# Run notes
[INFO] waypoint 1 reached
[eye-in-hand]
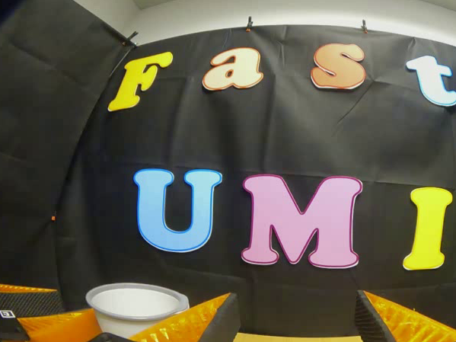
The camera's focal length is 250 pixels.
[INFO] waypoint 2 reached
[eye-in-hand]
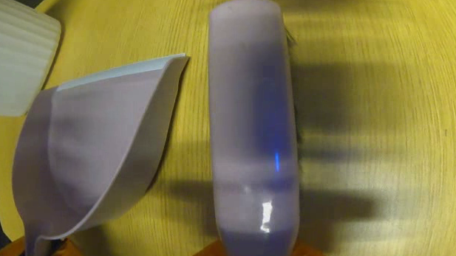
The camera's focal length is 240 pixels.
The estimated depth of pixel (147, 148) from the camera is 170mm.
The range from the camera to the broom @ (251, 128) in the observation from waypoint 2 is 94mm.
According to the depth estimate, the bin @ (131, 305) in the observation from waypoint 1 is 508mm from the camera.
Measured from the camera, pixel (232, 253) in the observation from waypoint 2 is 90mm away.
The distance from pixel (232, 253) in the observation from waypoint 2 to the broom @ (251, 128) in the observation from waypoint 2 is 63mm.
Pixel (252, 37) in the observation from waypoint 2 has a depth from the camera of 103mm.
